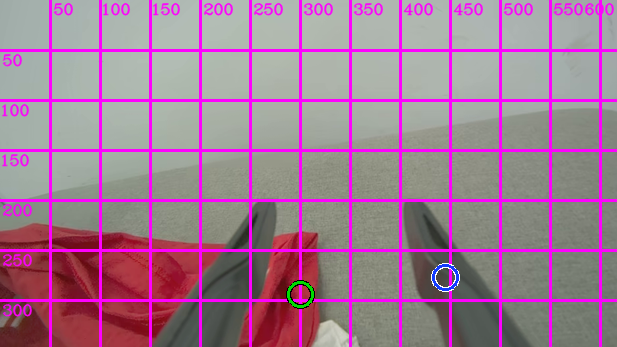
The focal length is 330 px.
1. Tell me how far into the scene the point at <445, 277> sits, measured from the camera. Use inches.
Close to 3.0 inches.
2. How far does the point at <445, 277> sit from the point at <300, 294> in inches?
Straight line: 6.9 inches.
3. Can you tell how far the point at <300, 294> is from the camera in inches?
Approximately 9.2 inches.
